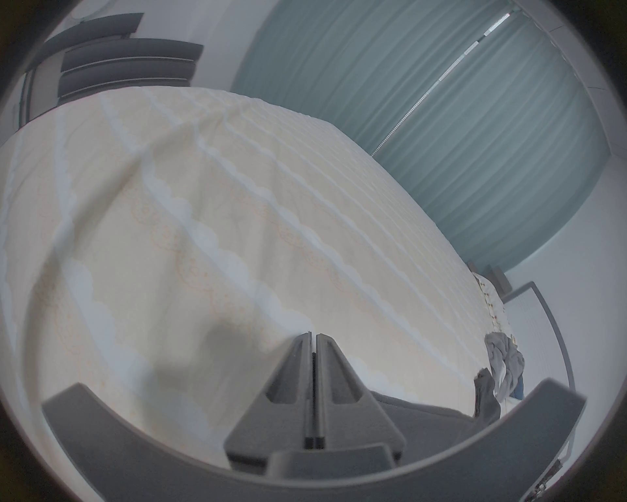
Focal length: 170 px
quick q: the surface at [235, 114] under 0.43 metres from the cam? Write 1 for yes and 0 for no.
1

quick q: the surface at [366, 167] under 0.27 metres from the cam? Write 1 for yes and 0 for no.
0

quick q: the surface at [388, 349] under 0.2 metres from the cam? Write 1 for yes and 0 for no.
1

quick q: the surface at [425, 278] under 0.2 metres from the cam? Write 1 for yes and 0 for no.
0

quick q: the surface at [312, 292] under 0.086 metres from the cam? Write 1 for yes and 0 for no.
0

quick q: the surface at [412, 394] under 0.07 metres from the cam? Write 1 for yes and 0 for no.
0

